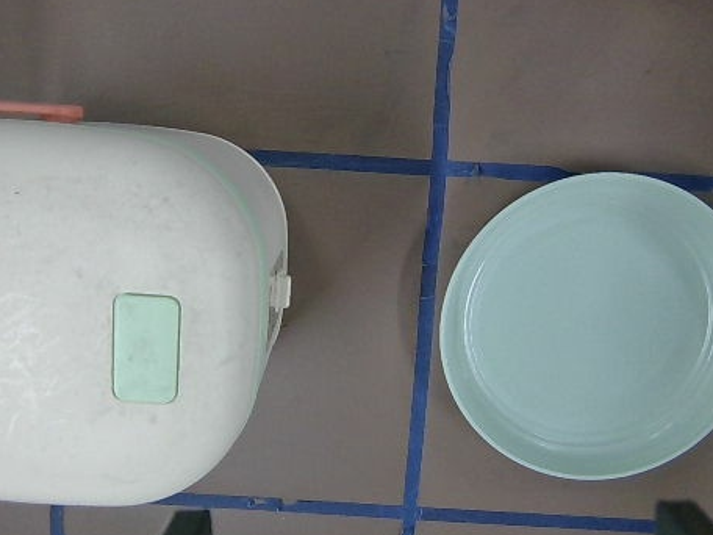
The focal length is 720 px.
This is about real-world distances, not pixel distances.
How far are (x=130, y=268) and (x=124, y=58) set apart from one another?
0.707 ft

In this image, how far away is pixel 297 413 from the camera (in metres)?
0.495

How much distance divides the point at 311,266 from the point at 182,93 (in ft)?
0.445

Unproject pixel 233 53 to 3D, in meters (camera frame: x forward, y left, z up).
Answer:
(0.446, 0.076, 0.132)

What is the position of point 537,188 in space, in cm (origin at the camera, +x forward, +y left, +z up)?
(45.6, -11.5, 5.0)

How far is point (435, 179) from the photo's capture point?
1.501 feet

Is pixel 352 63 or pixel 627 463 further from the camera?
pixel 627 463

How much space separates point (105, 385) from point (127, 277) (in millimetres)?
46

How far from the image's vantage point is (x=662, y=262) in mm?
455

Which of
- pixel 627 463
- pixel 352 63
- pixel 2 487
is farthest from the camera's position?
pixel 627 463

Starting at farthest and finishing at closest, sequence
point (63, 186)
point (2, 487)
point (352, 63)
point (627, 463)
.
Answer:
point (627, 463) → point (352, 63) → point (2, 487) → point (63, 186)

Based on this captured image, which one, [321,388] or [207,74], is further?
[321,388]

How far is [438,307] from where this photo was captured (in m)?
0.476

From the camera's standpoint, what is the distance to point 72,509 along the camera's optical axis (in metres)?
0.518

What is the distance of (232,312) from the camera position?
0.295m

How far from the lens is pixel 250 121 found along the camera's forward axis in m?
0.454

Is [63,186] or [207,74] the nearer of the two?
[63,186]

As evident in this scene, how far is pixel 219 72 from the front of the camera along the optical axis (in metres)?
0.448

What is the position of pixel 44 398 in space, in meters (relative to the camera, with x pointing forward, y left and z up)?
(0.297, 0.126, -0.053)

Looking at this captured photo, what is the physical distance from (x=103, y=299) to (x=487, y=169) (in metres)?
0.258

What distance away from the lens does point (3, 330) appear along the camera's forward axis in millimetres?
291

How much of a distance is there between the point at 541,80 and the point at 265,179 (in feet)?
0.593

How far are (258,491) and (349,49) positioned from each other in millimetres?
305
